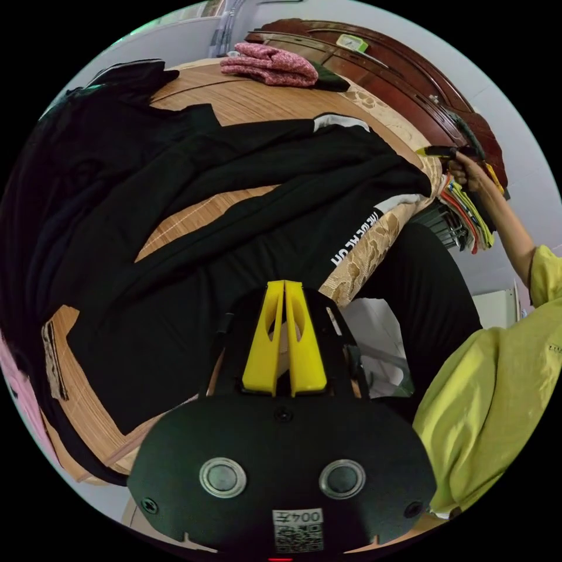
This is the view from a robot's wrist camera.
Pick the nearer of the spot at [398, 188] and the spot at [362, 196]. the spot at [362, 196]
Could you estimate how far the spot at [252, 267] is from the camera, in cm? about 26.7 cm
Which is farther away in this picture, the spot at [343, 297] or the spot at [384, 244]? the spot at [384, 244]
What depth would a depth sensor at the camera report for the spot at [325, 202], in cm? about 30.5 cm
Quick one: depth of the spot at [400, 208], in cm? about 37.0 cm
Measure the spot at [325, 202] to the spot at [398, 188], straight line. [cm] about 31.7 cm
how far is the spot at [400, 208] from the spot at [343, 297] in real life
[cm] about 34.5 cm
